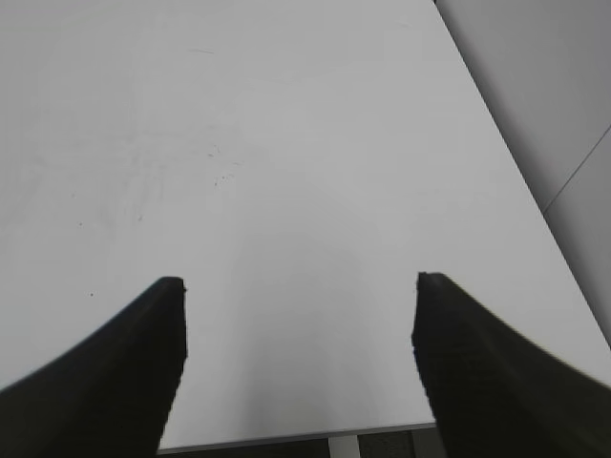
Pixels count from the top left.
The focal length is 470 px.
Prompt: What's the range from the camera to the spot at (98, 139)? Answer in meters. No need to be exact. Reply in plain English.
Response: Seen from the camera, the spot at (98, 139) lies at a depth of 0.47 m.

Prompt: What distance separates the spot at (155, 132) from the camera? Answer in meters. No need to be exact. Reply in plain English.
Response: The estimated depth of the spot at (155, 132) from the camera is 0.49 m.

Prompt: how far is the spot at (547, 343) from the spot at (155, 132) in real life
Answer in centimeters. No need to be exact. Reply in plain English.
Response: From the spot at (155, 132) to the spot at (547, 343) it is 41 cm.

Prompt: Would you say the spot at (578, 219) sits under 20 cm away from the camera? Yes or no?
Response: No

